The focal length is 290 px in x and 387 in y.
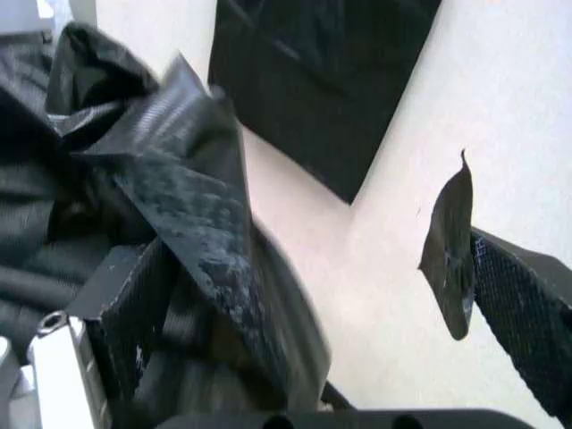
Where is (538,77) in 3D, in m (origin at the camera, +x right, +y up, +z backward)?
(0.277, 0.113, -0.309)

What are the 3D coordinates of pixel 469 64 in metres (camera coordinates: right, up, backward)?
(0.221, 0.134, -0.338)

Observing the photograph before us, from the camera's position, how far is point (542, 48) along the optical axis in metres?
0.30

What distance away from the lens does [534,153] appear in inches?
13.05

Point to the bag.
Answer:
[179,215]

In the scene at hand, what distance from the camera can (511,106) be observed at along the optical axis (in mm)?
329

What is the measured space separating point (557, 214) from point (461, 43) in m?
0.19

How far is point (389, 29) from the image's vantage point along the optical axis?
1.157 ft

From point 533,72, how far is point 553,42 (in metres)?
0.02

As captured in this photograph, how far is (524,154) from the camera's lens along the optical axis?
337 mm

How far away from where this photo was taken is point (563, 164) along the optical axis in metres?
0.32

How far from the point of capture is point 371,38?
0.36 metres

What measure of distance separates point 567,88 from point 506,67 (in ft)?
0.19

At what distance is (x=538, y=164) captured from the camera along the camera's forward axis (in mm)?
333

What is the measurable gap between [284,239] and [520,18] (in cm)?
42.9
